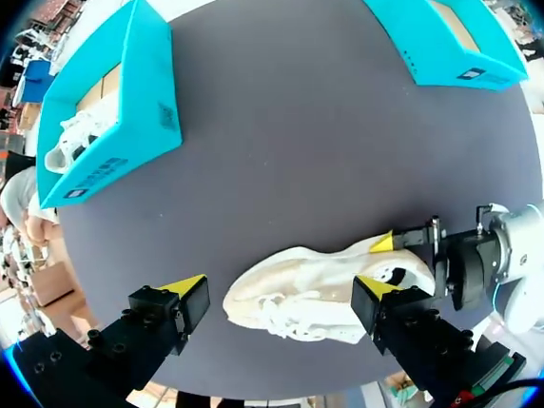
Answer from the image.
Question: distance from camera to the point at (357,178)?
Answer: 269 millimetres

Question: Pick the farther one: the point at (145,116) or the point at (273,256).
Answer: the point at (273,256)

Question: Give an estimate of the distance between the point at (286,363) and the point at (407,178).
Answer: 421 millimetres

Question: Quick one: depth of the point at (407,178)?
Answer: 259 millimetres

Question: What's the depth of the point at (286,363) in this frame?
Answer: 323 millimetres

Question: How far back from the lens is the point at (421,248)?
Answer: 266 millimetres

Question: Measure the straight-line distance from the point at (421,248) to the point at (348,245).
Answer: 140 millimetres

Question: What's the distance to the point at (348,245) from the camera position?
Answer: 282 millimetres

